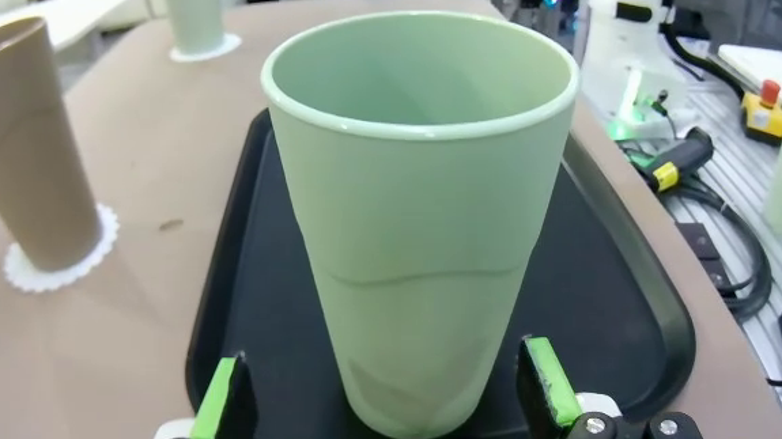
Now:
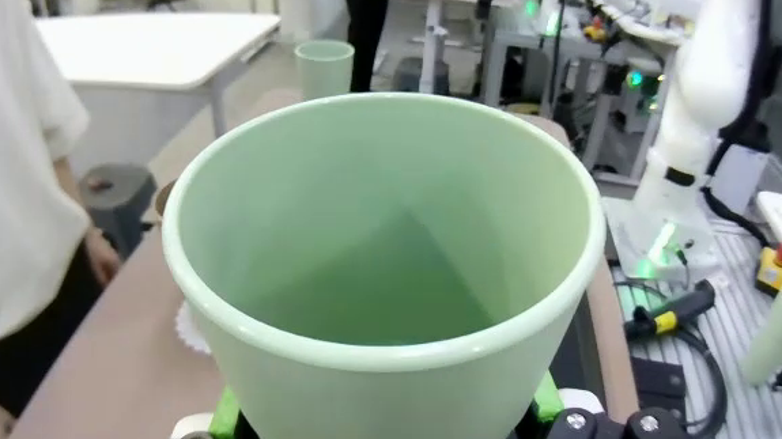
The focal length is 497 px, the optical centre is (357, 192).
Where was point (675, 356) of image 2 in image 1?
[688, 216]
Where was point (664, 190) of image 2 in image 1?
[619, 33]
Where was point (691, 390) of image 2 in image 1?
[720, 249]
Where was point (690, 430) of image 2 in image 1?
[738, 294]
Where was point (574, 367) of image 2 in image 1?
[583, 214]
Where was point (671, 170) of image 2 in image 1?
[621, 6]
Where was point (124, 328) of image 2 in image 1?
out of view
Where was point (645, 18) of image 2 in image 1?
out of view
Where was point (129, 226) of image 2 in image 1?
hidden
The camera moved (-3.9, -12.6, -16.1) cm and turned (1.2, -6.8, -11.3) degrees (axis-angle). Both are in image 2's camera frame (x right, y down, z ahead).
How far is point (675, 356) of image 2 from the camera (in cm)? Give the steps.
Same point in image 1: (688, 216)
Lens distortion: too large to triangulate
Depth ~ 61.6 cm
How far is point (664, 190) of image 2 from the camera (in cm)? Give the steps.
Same point in image 1: (619, 33)
Lens distortion: too large to triangulate
Depth ~ 72.8 cm
